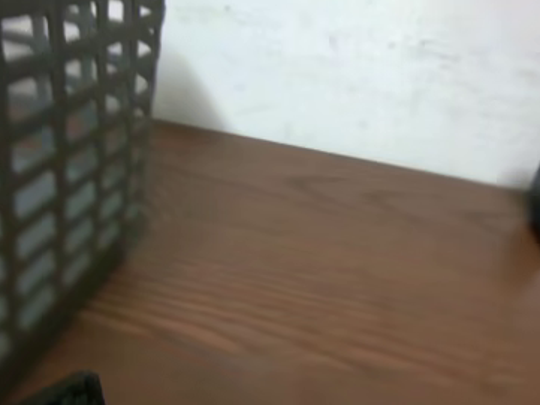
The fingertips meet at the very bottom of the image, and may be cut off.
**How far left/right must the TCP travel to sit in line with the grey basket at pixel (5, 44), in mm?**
119 mm to the left

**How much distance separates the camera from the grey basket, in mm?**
about 176 mm

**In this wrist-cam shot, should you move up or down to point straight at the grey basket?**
up

